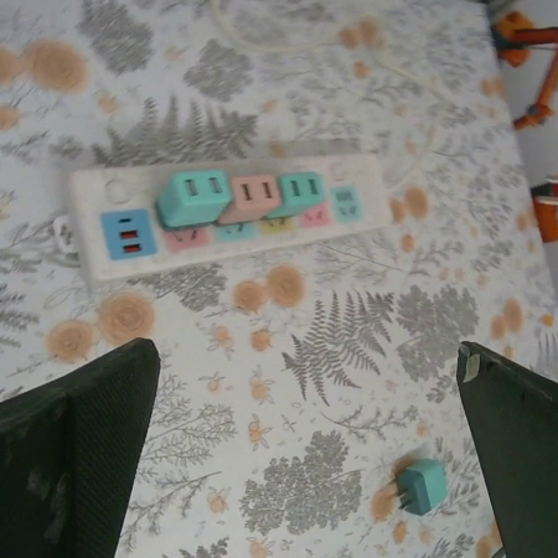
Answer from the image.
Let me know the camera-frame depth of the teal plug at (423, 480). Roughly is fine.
Around 48 centimeters.

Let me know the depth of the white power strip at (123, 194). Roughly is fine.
Around 34 centimeters.

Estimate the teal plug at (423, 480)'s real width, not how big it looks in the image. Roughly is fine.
Around 5 centimeters.

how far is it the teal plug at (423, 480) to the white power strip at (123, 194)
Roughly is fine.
Around 38 centimeters.

